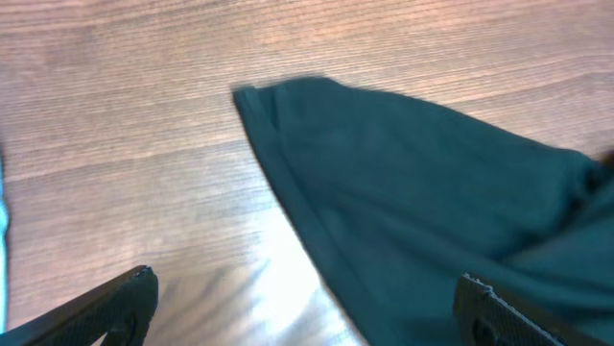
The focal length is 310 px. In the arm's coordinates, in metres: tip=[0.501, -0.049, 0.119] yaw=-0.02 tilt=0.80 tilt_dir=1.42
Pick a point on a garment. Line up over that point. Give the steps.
Garment: at (425, 197)
Going straight down, the gripper lands at: (279, 283)
Offset right in the image ≈ 0.109 m
Offset up in the image ≈ 0.064 m
Image right, in the arm's axes = (cos(yaw), sin(yaw)) = (cos(-0.02), sin(-0.02)) = (1.000, -0.020)
Image up, in the arm's axes = (-sin(yaw), cos(yaw)) = (0.020, 1.000)
Move = offset right · image right + offset up · image up = 0.109 · (1.000, -0.020) + 0.064 · (0.020, 1.000) = (0.110, 0.062) m
New position = tip + move = (0.501, -0.049) + (0.110, 0.062) = (0.611, 0.013) m
Length of the move = √(0.110² + 0.062²) = 0.126 m
Already lined up (within 0.02 m)? 0.126 ≥ 0.02, so no
